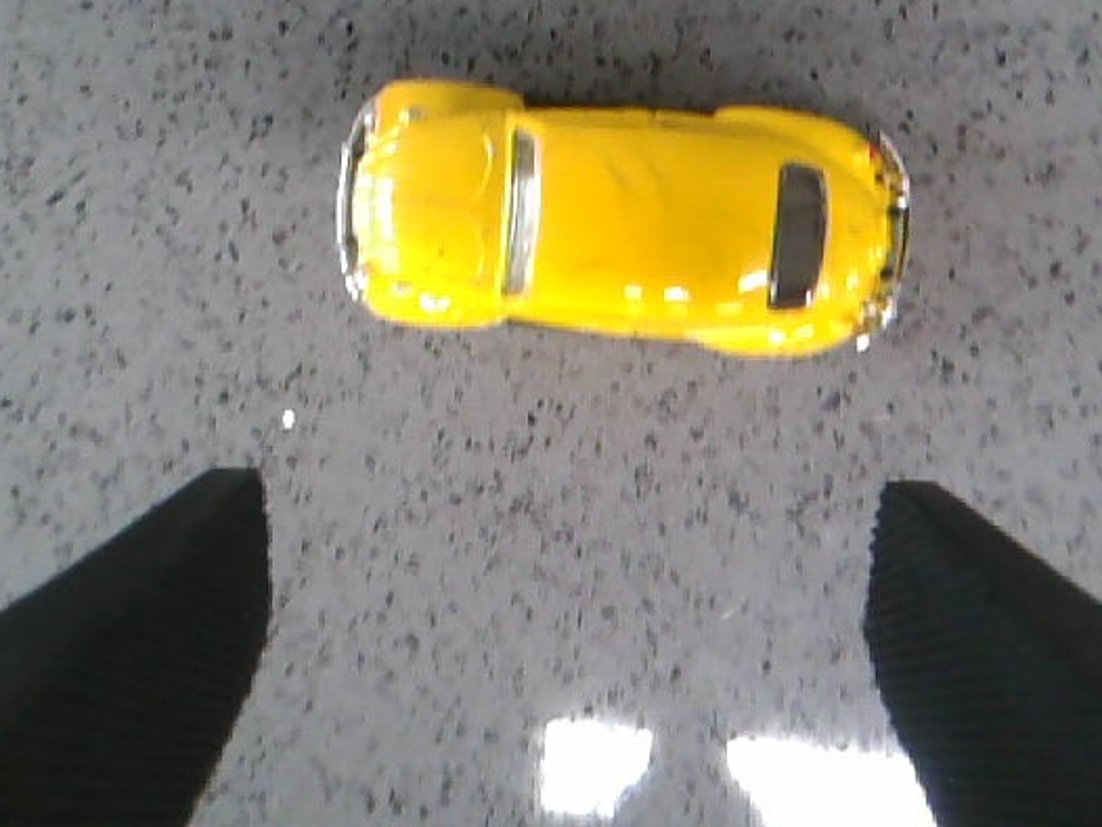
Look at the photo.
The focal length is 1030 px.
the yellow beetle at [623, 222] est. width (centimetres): 4.1
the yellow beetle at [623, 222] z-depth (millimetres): 181
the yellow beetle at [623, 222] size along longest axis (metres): 0.111
